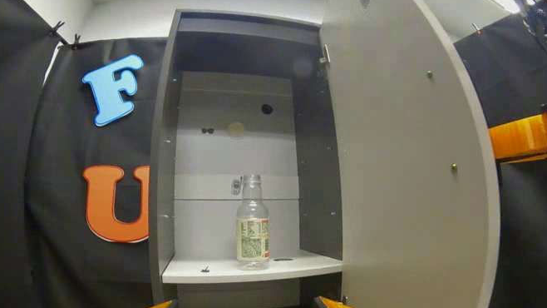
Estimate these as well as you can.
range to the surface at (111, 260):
68.1 centimetres
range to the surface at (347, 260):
43.0 centimetres
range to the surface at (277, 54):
64.0 centimetres
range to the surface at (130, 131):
83.9 centimetres
